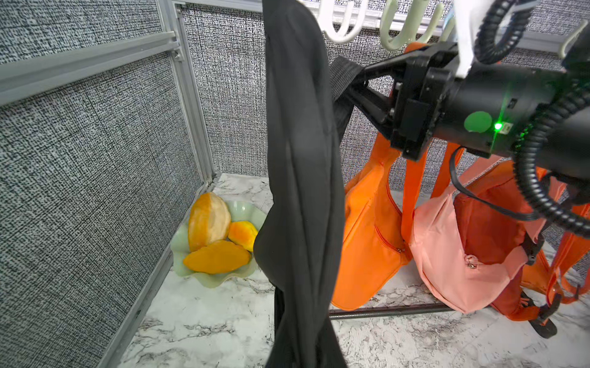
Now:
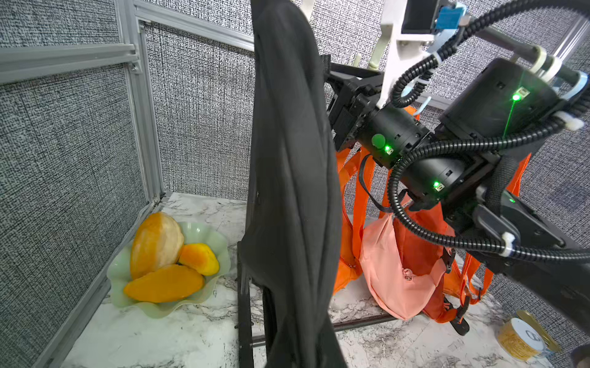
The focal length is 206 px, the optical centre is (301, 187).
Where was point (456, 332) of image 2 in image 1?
[536, 334]
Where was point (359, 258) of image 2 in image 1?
[409, 243]
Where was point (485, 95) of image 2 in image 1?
moved
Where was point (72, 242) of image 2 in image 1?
[144, 219]
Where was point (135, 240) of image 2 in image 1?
[190, 218]
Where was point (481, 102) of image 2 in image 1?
moved
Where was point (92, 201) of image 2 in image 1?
[155, 184]
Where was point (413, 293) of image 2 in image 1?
[478, 283]
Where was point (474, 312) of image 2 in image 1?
[566, 313]
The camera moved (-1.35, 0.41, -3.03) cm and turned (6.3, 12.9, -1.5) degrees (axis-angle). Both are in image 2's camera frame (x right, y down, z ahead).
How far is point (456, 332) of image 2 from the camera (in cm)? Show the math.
Same point in image 1: (536, 334)
Lens distortion: small, but non-square pixels can throw off triangulation
Estimated depth: about 54.3 cm
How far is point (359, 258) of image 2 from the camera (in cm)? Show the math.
Same point in image 1: (409, 243)
Lens distortion: small
Corrected for the turn = (409, 243) rotated by (-6.3, -12.9, 1.5) degrees = (356, 264)
Disparity in y = 264 - 258 = 6 px, too small to triangulate
Estimated depth: about 45.7 cm
